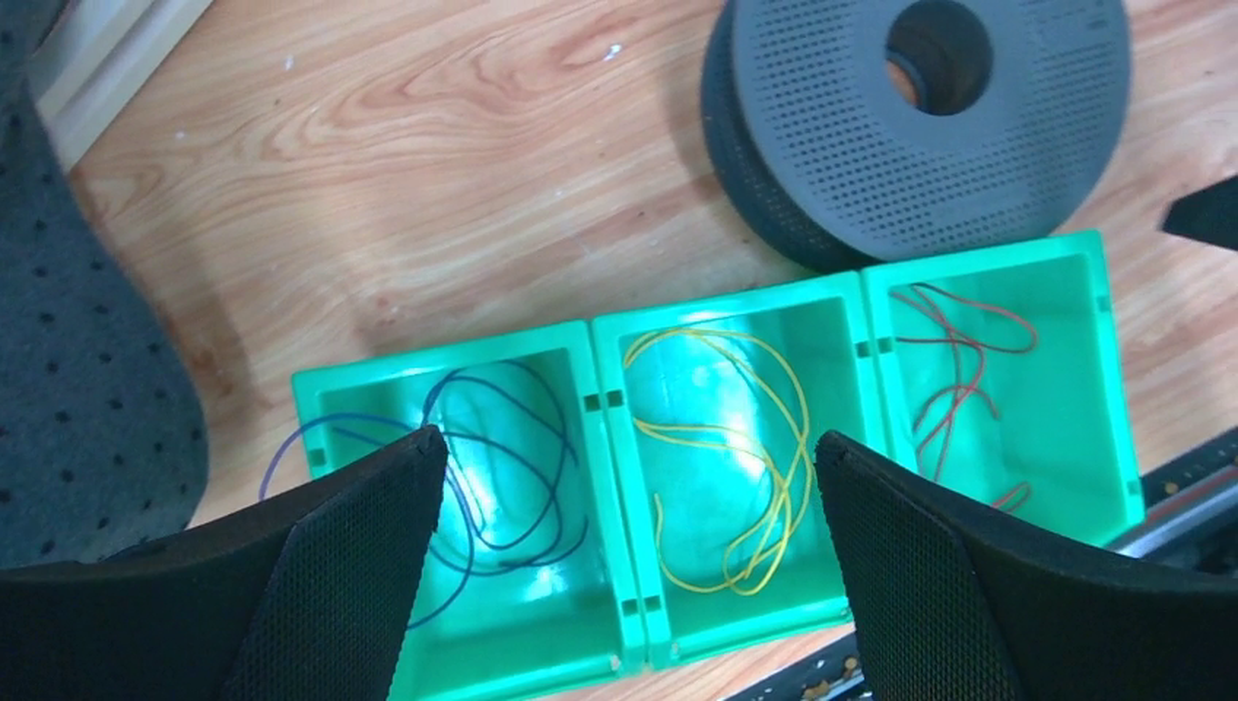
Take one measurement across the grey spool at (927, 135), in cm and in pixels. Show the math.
Physical size ≈ 20.0 cm
Edge pixels: (705, 135), (1119, 135)
Apparent size = 1119 - 705 = 414 px
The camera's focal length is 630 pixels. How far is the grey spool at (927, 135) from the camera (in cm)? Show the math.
Distance from the camera = focal length * physical size / apparent size = 630 * 20.0 / 414 = 30.4 cm
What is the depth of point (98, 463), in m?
0.22
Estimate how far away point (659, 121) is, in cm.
34.2
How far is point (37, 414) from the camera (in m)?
0.21
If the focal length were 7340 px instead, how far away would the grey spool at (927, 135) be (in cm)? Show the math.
Distance from the camera = focal length * physical size / apparent size = 7340 * 20.0 / 414 = 354.6 cm
